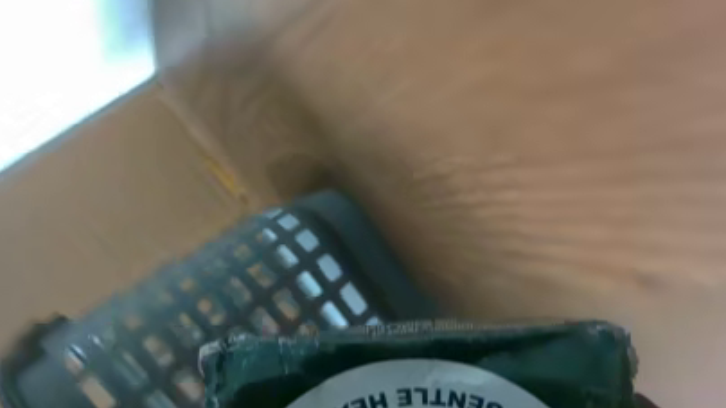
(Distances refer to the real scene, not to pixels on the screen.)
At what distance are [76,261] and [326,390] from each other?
0.778 m

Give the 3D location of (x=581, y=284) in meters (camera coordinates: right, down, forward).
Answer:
(0.113, 0.042, 0.291)

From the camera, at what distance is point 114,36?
637 mm

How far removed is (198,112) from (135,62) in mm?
91

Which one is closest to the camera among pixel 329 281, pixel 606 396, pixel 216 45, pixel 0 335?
pixel 606 396

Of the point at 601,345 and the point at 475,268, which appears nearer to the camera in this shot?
the point at 601,345

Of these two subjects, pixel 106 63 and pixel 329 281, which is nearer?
pixel 329 281

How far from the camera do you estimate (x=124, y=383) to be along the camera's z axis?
1.322ft

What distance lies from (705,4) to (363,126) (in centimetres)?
24.5

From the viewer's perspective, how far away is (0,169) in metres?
0.744

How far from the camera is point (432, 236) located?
40.7cm

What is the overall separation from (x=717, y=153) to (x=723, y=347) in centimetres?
10.1

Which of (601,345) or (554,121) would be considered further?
(554,121)

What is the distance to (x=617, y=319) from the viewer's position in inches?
11.23

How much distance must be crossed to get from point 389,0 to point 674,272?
173 millimetres

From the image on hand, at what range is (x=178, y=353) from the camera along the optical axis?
416 millimetres

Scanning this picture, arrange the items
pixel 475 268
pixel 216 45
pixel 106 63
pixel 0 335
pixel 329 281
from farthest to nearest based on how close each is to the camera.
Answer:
1. pixel 0 335
2. pixel 106 63
3. pixel 216 45
4. pixel 329 281
5. pixel 475 268

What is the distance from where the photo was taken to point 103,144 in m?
0.780

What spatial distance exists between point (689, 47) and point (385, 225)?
12.45 inches

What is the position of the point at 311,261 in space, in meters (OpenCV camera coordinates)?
(-0.040, 0.047, 0.471)

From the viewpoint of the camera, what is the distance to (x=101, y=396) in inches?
15.59

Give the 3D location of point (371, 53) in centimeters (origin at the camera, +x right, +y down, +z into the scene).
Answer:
(0.5, -8.0, 31.7)

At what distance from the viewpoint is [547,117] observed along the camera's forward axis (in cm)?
23.6
